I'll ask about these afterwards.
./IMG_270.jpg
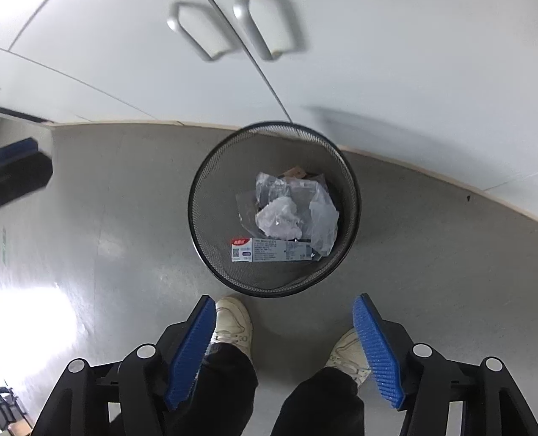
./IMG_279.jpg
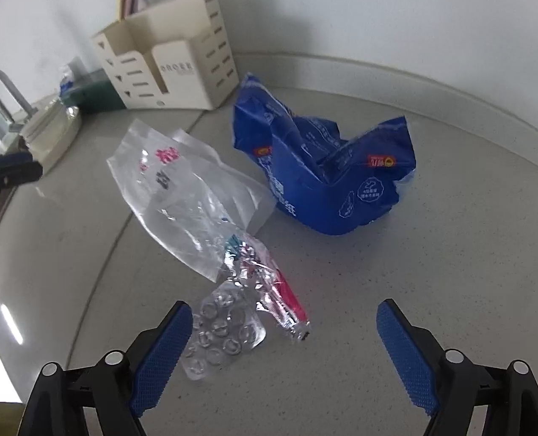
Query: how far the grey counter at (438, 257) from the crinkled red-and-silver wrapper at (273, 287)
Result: 146 millimetres.
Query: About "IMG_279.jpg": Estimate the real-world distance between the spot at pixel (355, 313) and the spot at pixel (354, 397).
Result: 66 millimetres.
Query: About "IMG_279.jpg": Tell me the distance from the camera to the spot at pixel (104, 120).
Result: 403 millimetres.
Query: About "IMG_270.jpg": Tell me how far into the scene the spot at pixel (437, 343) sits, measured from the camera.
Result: 472 millimetres.
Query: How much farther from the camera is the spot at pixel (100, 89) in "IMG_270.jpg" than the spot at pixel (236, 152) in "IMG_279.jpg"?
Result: 142 millimetres.
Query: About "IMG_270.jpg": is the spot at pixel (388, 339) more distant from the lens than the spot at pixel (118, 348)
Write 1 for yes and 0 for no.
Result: 0
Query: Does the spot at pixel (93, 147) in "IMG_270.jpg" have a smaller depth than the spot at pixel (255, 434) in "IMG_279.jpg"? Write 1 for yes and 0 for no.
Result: 0
